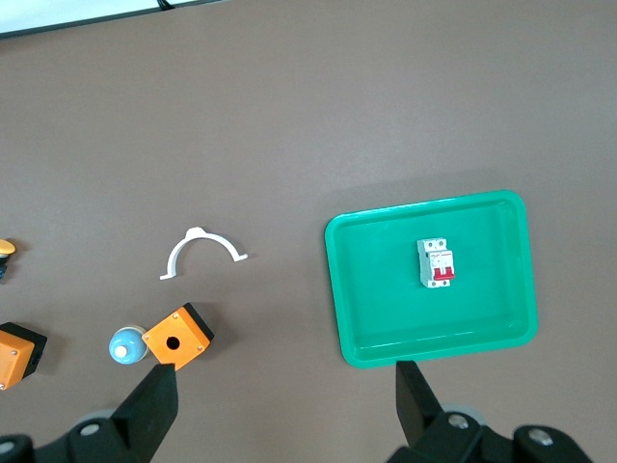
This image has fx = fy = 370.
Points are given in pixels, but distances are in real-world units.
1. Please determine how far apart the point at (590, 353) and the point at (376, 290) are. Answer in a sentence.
The distance separating the point at (590, 353) and the point at (376, 290) is roughly 39.3 cm.
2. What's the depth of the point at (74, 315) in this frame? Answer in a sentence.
The camera is separated from the point at (74, 315) by 65.0 cm.
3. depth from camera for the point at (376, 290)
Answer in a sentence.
The estimated depth of the point at (376, 290) from the camera is 64.4 cm.
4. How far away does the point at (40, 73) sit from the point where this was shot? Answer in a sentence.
Relative to the camera, the point at (40, 73) sits at a depth of 62.3 cm.
